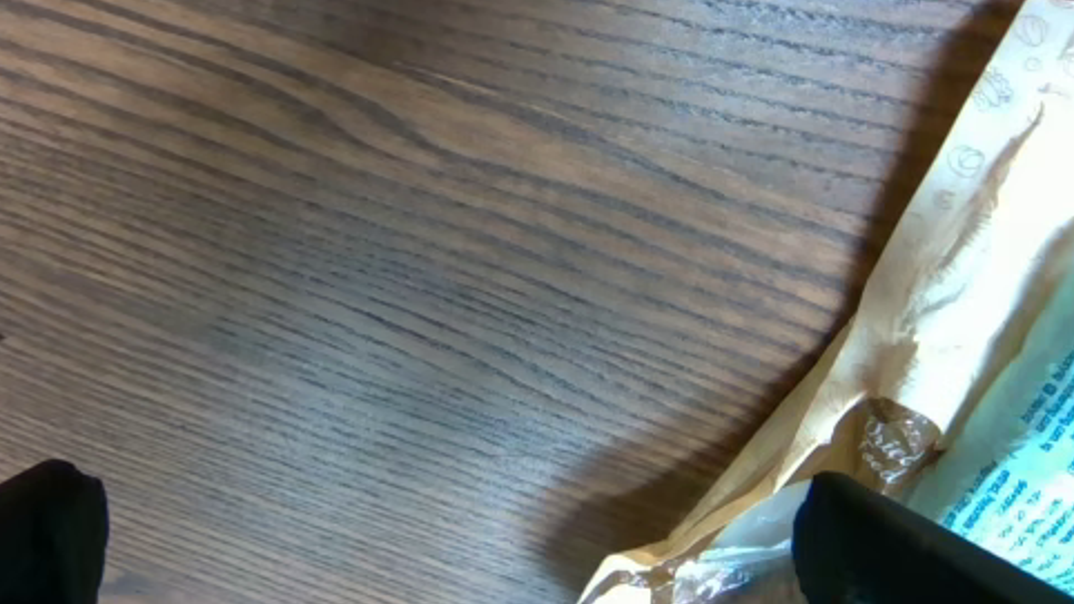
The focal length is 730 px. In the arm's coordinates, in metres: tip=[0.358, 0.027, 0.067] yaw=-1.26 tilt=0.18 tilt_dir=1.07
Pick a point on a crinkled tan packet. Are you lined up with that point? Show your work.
Crinkled tan packet: at (1041, 172)
Going straight down, the gripper lands at: (480, 294)
Gap right in the image ≈ 0.107 m
Gap up in the image ≈ 0.034 m
Image right, in the arm's axes = (cos(yaw), sin(yaw)) = (cos(-1.26), sin(-1.26)) = (0.306, -0.952)
Image up, in the arm's axes = (-sin(yaw), cos(yaw)) = (0.952, 0.306)
Move = gap right · image right + gap up · image up = 0.107 · (0.306, -0.952) + 0.034 · (0.952, 0.306) = (0.065, -0.091) m
Goal = tip + move = (0.358, 0.027) + (0.065, -0.091) = (0.423, -0.064) m
Length of the move = √(0.065² + (-0.091)²) = 0.112 m
Lined up (within 0.02 m)? 0.112 ≥ 0.02, so no
